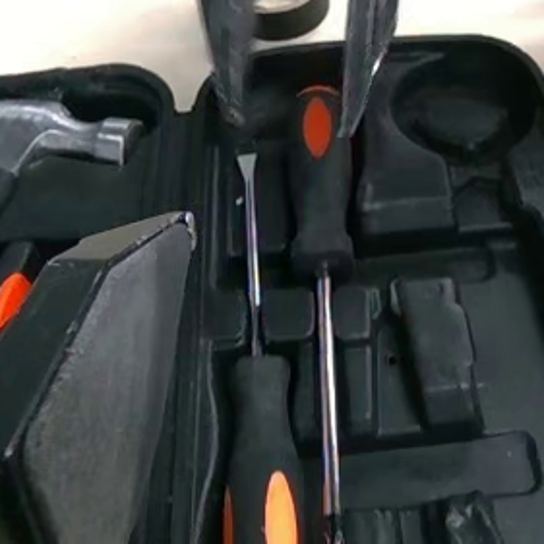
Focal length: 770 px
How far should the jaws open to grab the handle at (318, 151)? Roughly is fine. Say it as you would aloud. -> Two centimetres.
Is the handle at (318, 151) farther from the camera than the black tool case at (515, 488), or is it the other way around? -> The handle.
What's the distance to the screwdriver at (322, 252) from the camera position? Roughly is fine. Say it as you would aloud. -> Twenty-five centimetres.
